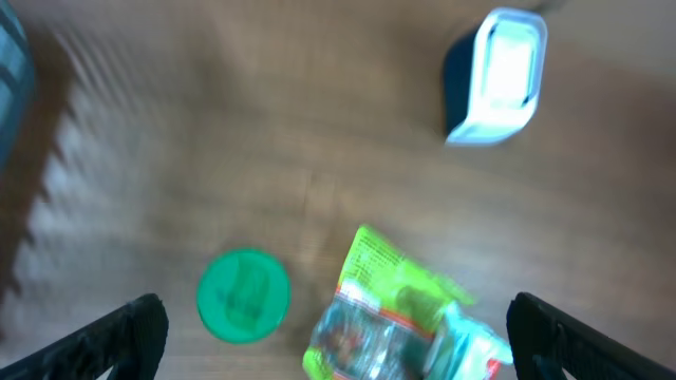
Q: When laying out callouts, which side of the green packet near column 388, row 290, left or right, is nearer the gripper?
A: left
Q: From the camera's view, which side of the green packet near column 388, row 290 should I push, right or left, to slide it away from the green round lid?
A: left
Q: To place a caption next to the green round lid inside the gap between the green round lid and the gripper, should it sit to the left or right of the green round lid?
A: right
